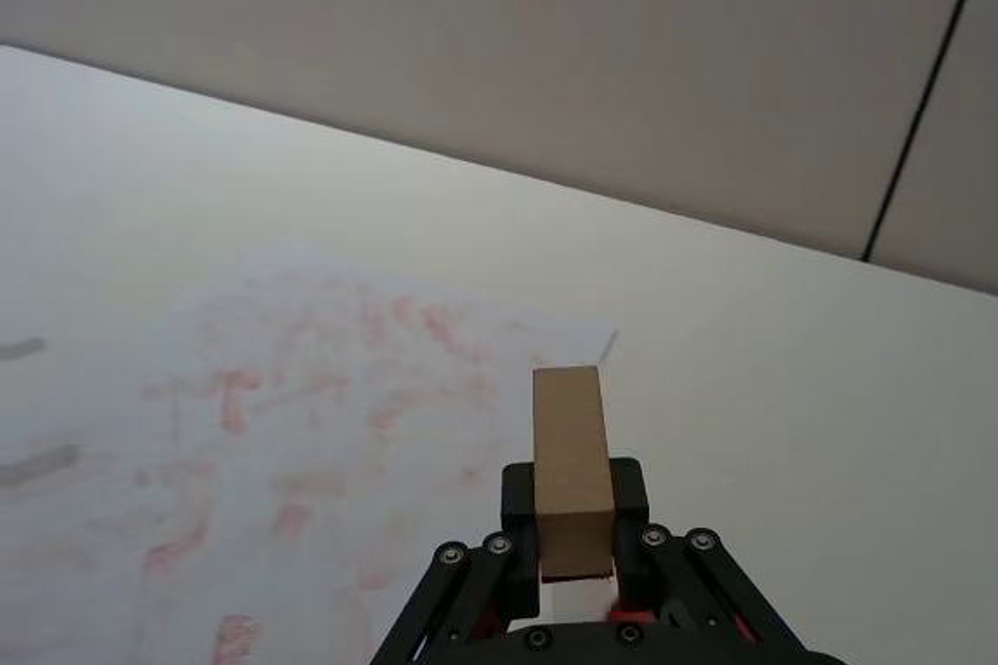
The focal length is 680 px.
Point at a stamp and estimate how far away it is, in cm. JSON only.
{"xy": [575, 450], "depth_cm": 16.1}
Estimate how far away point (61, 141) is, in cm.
46.6
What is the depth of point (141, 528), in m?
0.232
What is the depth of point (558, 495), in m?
0.154
